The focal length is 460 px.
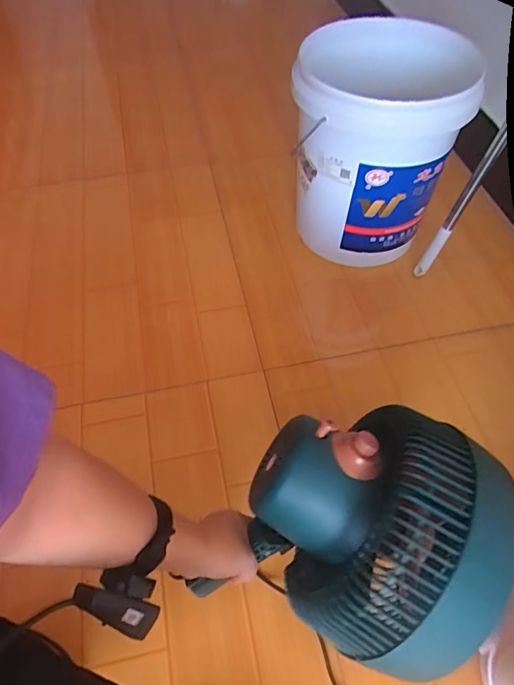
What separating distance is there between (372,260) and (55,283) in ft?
2.902

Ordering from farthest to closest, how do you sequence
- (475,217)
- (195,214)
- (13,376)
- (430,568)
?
(195,214) → (475,217) → (430,568) → (13,376)

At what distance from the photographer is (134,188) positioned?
111.9 centimetres

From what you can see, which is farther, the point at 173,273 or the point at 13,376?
the point at 173,273

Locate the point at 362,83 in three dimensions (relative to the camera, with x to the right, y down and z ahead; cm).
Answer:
(19.9, -48.7, 86.4)

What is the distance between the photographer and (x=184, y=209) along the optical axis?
1280mm

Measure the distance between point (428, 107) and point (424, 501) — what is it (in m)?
0.545

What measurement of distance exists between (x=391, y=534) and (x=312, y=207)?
61.5cm

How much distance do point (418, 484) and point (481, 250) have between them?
24.37 inches

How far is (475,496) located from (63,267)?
3.804 ft

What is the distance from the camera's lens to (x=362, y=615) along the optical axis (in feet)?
1.286

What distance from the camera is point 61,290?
1.314 meters

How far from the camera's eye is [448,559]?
1.236ft

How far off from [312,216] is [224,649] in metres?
0.694

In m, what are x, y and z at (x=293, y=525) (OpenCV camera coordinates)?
(0.036, 0.179, 0.452)

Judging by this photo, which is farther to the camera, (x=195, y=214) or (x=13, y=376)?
(x=195, y=214)

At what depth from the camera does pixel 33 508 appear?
0.992 feet

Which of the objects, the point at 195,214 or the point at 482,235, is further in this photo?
the point at 195,214

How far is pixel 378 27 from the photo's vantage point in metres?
0.775

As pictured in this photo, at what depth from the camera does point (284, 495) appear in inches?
17.51

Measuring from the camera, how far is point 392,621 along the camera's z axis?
15.09 inches

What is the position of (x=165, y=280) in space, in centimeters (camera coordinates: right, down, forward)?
(-17.1, -11.4, 85.6)

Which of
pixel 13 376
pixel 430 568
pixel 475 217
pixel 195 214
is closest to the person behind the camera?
pixel 13 376
